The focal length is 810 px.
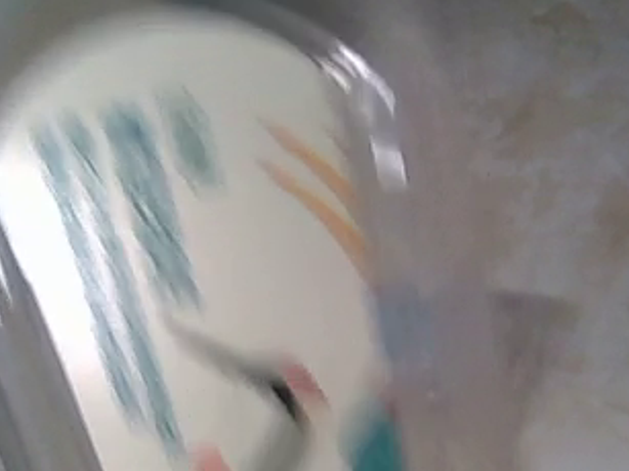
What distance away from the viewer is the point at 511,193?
49.9cm

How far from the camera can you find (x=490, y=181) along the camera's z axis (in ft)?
1.680

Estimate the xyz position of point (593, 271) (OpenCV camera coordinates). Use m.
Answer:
(0.154, 0.020, 0.438)

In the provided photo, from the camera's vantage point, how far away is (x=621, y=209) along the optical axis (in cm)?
45.5

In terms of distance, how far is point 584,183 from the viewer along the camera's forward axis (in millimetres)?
479

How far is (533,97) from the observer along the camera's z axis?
0.542 meters

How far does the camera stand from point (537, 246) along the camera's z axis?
1.526ft

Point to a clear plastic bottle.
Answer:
(226, 345)

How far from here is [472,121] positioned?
55.3 centimetres

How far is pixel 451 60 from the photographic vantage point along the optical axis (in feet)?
1.980
